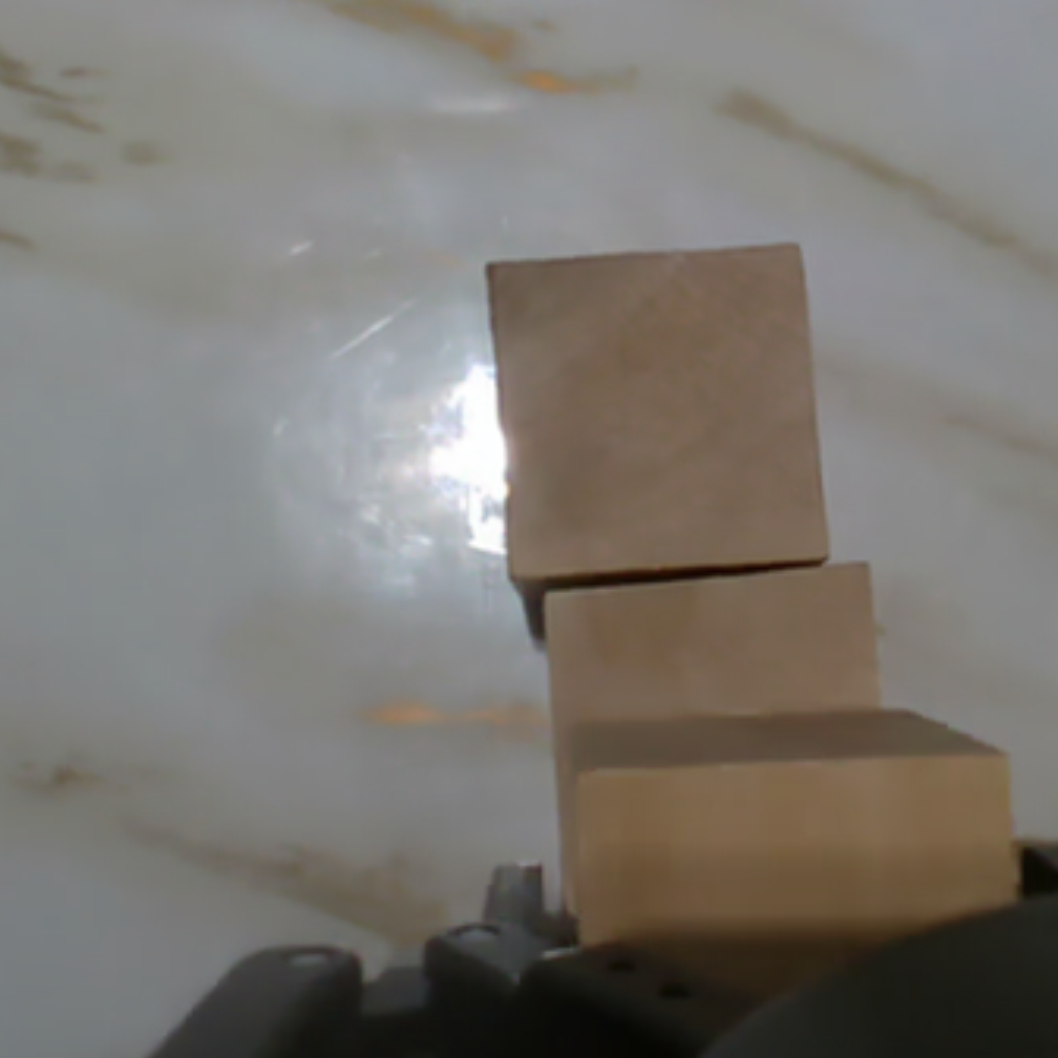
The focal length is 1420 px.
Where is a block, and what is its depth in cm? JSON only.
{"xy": [650, 341], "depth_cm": 25.8}
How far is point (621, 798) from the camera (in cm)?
18.0
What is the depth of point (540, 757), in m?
0.310
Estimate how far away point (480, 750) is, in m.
0.310
